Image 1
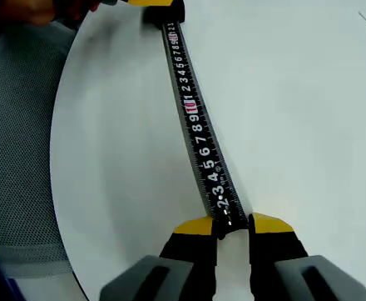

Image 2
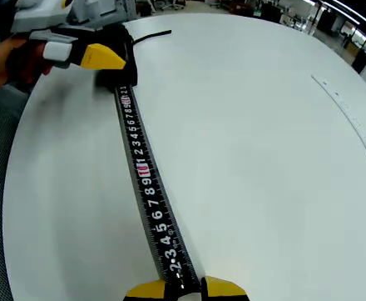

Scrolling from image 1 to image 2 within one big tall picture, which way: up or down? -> up
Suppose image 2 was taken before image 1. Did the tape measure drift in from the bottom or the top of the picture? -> the bottom
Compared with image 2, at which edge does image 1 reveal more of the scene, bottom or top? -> bottom
